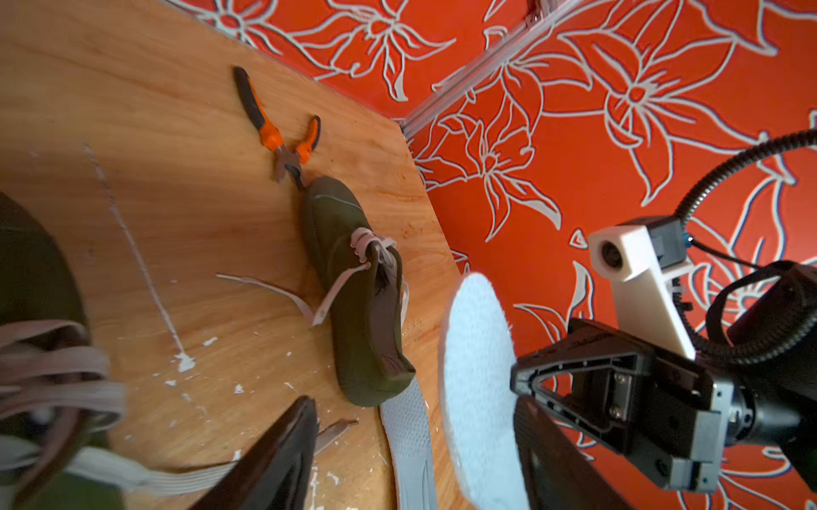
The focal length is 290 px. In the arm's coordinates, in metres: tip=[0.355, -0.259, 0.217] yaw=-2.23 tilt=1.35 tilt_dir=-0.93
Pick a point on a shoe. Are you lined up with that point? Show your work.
Shoe: at (358, 290)
Where the gripper would land, going straight down: (182, 470)
Gap right in the image ≈ 0.065 m
Gap up in the image ≈ 0.138 m
Image right, in the arm's axes = (cos(yaw), sin(yaw)) = (cos(-2.23), sin(-2.23)) = (-0.612, -0.790)
Image up, in the arm's axes = (-sin(yaw), cos(yaw)) = (0.790, -0.612)
Move = gap right × image right + gap up × image up = 0.065 × (-0.612, -0.790) + 0.138 × (0.790, -0.612) = (0.069, -0.136) m
Target = tip + move = (0.355, -0.259) + (0.069, -0.136) = (0.424, -0.395) m
Distance to move = √(0.069² + (-0.136)²) = 0.153 m
Lined up (within 0.02 m)? 0.153 ≥ 0.02, so no
